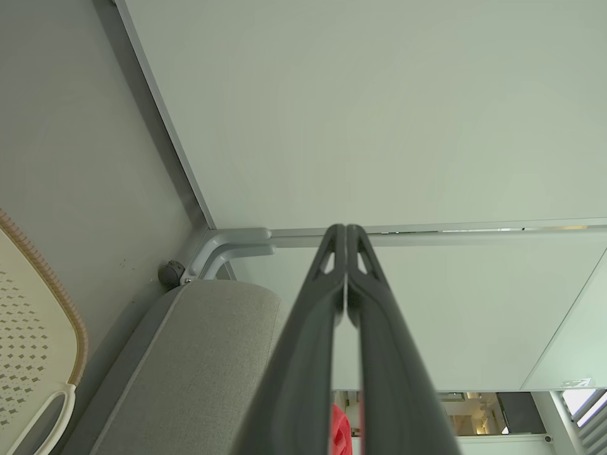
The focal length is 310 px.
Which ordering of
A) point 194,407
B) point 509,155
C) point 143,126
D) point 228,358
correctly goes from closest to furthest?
1. point 194,407
2. point 228,358
3. point 509,155
4. point 143,126

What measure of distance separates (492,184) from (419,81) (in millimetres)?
325

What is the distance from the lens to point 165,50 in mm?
637

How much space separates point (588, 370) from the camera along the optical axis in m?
1.265

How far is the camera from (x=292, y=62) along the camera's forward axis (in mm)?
616

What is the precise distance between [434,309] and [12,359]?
41.69 inches

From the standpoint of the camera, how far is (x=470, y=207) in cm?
77.7

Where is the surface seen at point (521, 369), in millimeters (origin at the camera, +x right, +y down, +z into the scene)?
(946, 622, 1260)

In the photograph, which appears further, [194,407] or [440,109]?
[440,109]

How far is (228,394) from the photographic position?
52.6 cm

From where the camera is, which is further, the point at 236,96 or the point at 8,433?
the point at 236,96

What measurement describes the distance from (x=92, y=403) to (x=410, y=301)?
87.3 centimetres

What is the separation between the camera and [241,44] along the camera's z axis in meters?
0.609

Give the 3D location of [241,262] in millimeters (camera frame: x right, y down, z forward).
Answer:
(-193, 109, 1014)

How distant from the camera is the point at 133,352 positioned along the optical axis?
0.613 metres

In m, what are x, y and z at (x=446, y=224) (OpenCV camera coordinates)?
(0.395, -0.009, 0.825)

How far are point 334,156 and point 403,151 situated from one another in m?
0.163

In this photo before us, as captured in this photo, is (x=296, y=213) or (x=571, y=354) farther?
(x=571, y=354)

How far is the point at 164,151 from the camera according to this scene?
2.737 feet

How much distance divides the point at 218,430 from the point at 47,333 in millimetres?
271

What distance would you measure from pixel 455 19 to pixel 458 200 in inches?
16.34

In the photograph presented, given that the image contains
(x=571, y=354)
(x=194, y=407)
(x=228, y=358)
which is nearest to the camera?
(x=194, y=407)

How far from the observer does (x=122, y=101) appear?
69.9 cm
